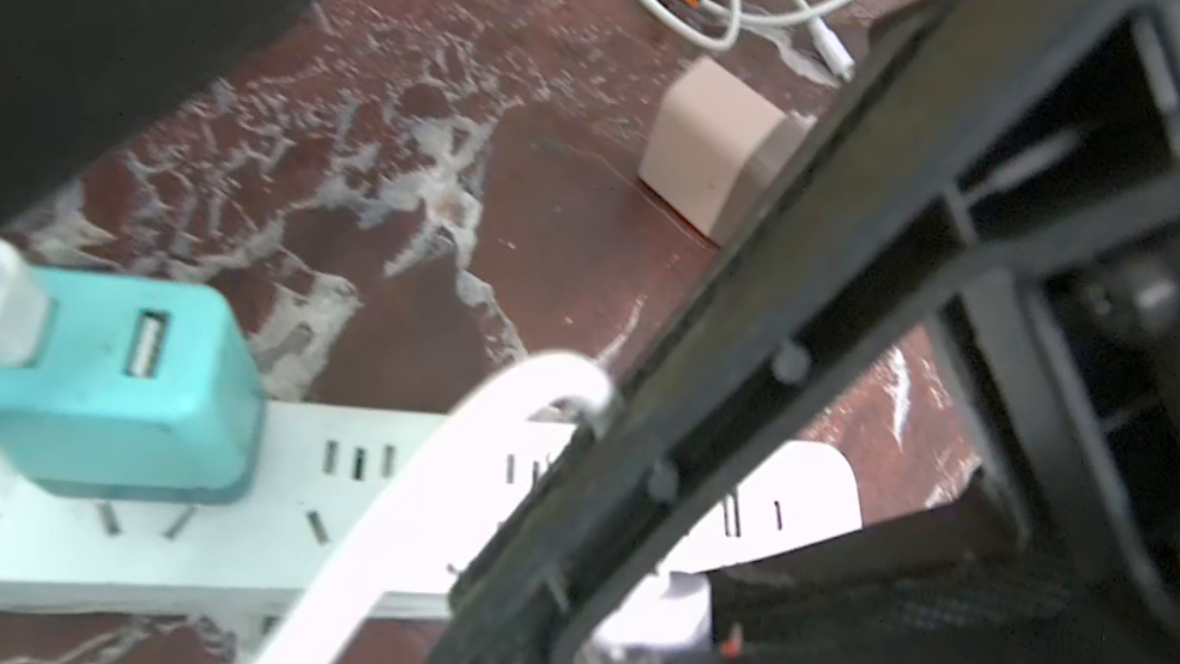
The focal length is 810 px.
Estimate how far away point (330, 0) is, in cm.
27.1
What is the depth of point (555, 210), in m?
0.260
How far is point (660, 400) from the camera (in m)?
0.067
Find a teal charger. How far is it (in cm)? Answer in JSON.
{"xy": [135, 410], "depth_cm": 13.5}
